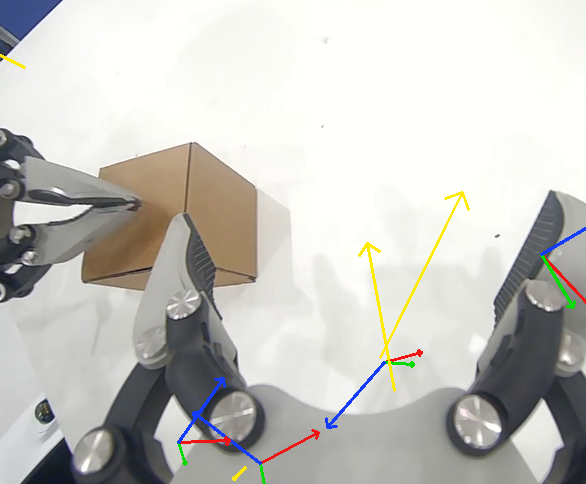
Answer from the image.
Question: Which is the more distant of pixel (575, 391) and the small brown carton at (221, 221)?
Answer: small brown carton at (221, 221)

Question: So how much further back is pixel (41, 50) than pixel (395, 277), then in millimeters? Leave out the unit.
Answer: 295

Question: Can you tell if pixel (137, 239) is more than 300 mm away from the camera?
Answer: no

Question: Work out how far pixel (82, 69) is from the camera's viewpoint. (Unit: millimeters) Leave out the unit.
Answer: 463

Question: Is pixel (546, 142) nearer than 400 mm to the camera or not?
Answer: yes

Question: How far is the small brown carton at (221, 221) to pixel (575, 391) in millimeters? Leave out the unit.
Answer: 207

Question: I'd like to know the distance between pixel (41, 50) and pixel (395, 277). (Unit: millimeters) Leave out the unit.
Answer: 646

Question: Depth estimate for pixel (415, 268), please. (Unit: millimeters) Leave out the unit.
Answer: 226

